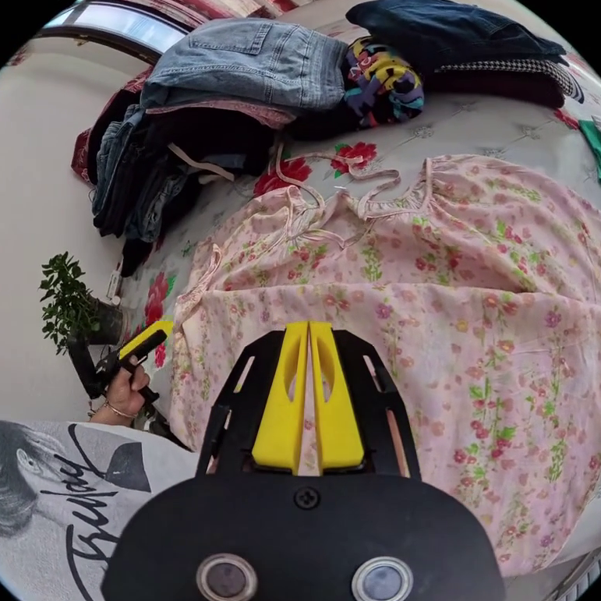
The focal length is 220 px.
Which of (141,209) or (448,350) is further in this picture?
(141,209)

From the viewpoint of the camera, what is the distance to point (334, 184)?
1.270 feet

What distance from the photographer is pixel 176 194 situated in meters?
0.660

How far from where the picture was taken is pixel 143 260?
0.988 metres

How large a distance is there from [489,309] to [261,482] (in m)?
0.270

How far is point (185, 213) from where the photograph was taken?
765 millimetres

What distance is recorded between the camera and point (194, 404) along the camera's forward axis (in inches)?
17.08

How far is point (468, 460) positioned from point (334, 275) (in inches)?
12.09

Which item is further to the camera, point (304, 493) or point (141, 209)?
point (141, 209)

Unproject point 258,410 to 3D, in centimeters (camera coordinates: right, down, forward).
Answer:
(-1.5, 3.8, 6.9)

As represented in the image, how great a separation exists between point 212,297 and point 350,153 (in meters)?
0.419

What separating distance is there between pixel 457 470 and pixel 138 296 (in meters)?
1.246

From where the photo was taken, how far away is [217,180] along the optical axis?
2.247 feet

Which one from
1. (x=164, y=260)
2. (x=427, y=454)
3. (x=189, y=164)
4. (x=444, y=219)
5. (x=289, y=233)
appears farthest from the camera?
(x=164, y=260)

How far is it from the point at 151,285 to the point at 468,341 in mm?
1018

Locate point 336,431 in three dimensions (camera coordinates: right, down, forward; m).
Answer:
(0.012, 0.041, 0.061)

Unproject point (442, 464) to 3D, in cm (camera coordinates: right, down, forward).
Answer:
(16.7, 18.3, 17.4)

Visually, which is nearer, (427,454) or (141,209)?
(427,454)

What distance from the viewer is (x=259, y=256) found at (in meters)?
0.434

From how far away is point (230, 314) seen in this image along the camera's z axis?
1.401 feet

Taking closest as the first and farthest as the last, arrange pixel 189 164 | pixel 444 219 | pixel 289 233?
1. pixel 444 219
2. pixel 289 233
3. pixel 189 164

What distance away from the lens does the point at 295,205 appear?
42.1cm

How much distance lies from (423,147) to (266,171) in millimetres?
383
